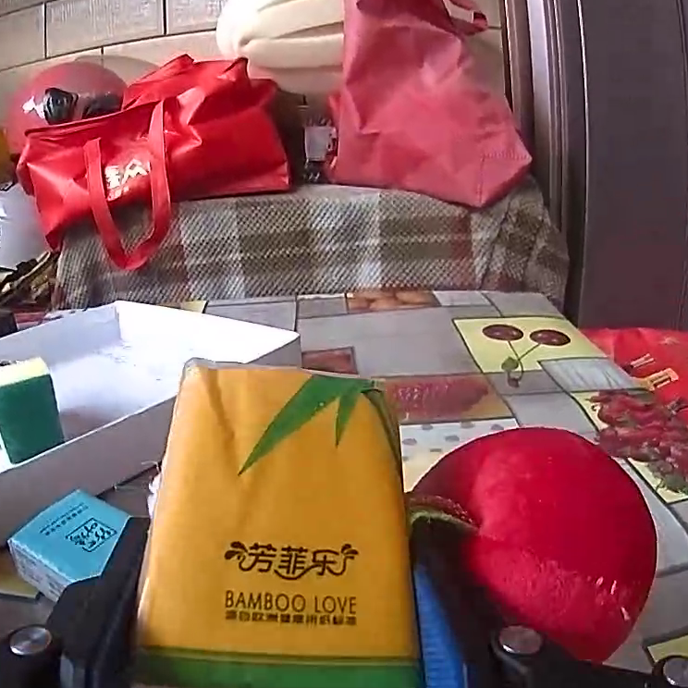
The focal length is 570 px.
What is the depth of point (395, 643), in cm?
8.6
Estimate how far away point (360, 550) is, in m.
0.098
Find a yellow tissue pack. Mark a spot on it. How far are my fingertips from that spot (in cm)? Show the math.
Where the fingertips would meet: at (280, 540), depth ~ 12.9 cm
Yellow tissue pack: at (278, 534), depth ~ 10.0 cm
Ahead = object depth - fingertip depth = 10.0 - 12.9 = -2.9 cm
Right of the fingertips ~ -0.1 cm
Down from the fingertips ~ -0.9 cm
Distance = sqrt(ahead**2 + right**2 + down**2) = sqrt((-2.9)**2 + (-0.1)**2 + (-0.9)**2) = 3.0 cm
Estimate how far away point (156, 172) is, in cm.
71.9
